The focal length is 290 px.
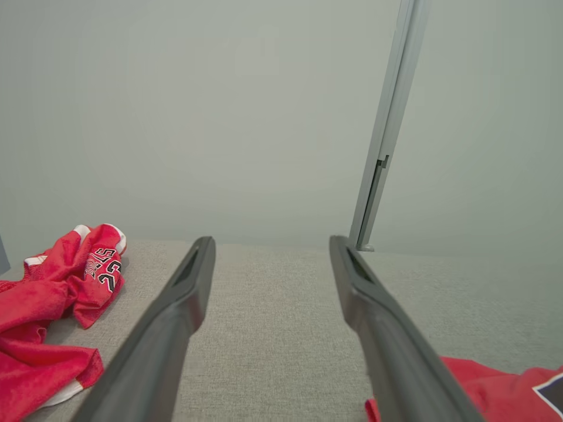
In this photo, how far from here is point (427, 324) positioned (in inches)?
13.22

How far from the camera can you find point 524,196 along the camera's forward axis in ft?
2.65

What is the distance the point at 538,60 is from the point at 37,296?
1039mm

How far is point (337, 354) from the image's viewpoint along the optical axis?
0.28 m

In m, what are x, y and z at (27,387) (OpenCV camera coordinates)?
(-0.190, 0.132, 0.208)

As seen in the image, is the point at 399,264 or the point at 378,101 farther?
the point at 378,101

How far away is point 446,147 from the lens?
0.75 metres

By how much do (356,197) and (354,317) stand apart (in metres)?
0.72

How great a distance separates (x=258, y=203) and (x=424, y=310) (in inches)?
18.87

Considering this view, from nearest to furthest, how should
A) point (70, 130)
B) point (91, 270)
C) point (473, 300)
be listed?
point (91, 270)
point (473, 300)
point (70, 130)

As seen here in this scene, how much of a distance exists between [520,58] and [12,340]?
1.02 metres

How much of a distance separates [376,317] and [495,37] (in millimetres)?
865

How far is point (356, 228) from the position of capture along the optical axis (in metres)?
0.81

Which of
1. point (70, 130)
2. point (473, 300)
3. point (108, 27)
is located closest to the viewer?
point (473, 300)

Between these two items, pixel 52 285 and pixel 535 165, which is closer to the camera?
pixel 52 285

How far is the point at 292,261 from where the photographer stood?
0.46 meters

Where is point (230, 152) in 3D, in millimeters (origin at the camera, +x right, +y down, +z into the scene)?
(-122, -142, 699)

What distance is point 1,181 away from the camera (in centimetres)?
67.7

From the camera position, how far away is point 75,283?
29.0cm

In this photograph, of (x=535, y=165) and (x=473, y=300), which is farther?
(x=535, y=165)

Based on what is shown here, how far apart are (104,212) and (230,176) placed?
336mm

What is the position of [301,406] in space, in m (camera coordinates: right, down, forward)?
(0.016, 0.158, 0.235)

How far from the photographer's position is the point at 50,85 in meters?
0.61
